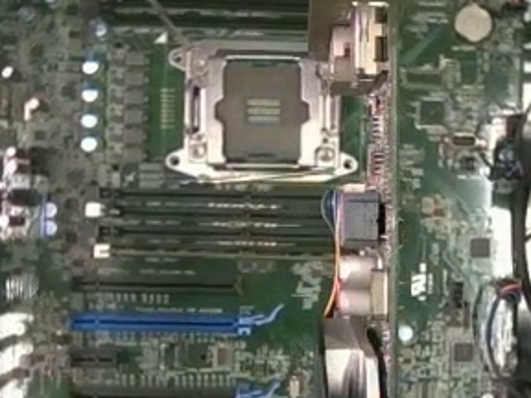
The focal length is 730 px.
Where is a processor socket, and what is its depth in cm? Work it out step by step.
Location: (259, 107)
Opposite edges: (185, 112), (338, 112)
Apparent size = 338 - 185 = 153 px
Physical size ≈ 8.2 cm
Distance from the camera = focal length * physical size / apparent size = 730 * 8.2 / 153 = 39.1 cm
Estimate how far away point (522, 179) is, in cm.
39.2
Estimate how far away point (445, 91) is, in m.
0.400
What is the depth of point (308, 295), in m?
0.397
